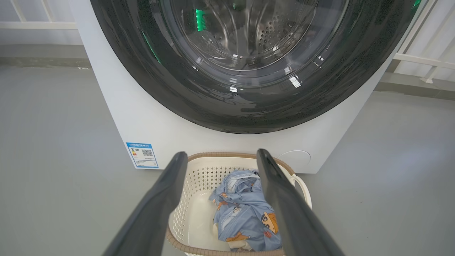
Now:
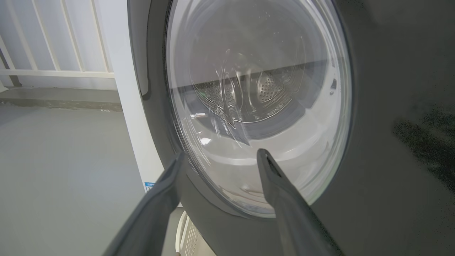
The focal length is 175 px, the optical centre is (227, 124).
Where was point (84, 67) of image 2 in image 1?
[54, 17]
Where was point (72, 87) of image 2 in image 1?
[43, 42]
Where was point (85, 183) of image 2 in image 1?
[63, 146]
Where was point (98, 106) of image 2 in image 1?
[75, 64]
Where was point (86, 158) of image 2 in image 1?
[64, 119]
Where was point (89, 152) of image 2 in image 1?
[66, 113]
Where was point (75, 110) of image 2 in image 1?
[49, 68]
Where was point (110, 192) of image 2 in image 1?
[92, 155]
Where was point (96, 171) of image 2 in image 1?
[75, 133]
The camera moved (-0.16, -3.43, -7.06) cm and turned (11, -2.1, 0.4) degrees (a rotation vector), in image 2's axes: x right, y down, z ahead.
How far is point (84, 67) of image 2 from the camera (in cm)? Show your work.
In image 1: (54, 17)
Lens distortion: too large to triangulate
Estimated depth: about 110.3 cm
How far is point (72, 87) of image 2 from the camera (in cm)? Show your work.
In image 1: (43, 42)
Lens distortion: too large to triangulate
Estimated depth: about 123.3 cm
